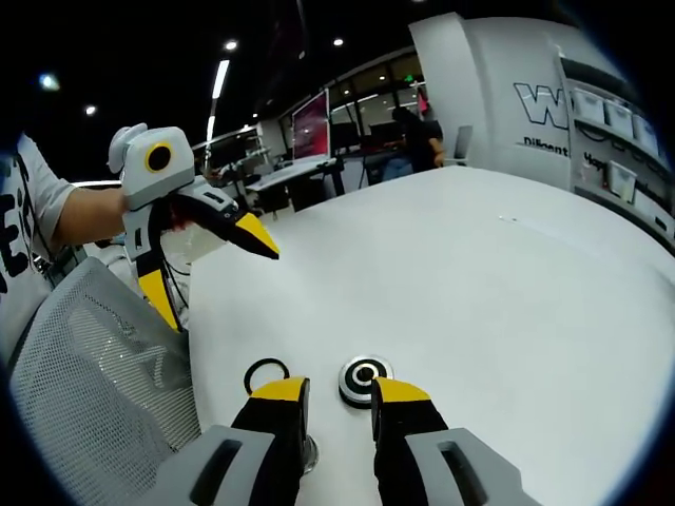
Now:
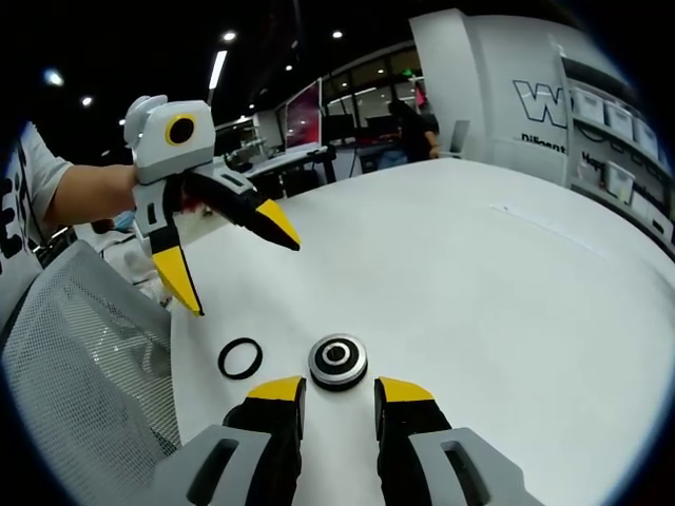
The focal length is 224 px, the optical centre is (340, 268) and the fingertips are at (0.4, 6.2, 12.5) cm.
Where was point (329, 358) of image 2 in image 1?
[359, 379]
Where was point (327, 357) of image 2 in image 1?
[357, 378]
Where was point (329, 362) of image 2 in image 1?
[359, 382]
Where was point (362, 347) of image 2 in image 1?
[389, 366]
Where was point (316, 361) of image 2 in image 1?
[347, 380]
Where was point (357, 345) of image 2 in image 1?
[384, 365]
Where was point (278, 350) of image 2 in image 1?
[303, 368]
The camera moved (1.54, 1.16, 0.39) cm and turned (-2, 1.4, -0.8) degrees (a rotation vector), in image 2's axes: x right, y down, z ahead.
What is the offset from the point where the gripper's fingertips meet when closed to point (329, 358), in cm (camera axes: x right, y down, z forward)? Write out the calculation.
In image 1: (359, 379)
Lens distortion: too large to triangulate
Depth ≈ 14.8 cm
Right of the camera ≈ -0.7 cm
Down from the camera ≈ 6.4 cm
Offset = (right, down, depth) - fingertips = (-0.7, 6.4, 14.8) - (0.4, 6.2, 12.5) = (-1.1, 0.2, 2.3) cm
Would closing now pinch that exact spot? no
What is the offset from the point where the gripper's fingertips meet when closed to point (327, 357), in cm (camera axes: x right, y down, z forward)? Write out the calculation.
In image 1: (357, 378)
Lens distortion: too large to triangulate
Depth ≈ 14.7 cm
Right of the camera ≈ -0.9 cm
Down from the camera ≈ 6.2 cm
Offset = (right, down, depth) - fingertips = (-0.9, 6.2, 14.7) - (0.4, 6.2, 12.5) = (-1.3, 0.0, 2.2) cm
Would closing now pinch that exact spot? no
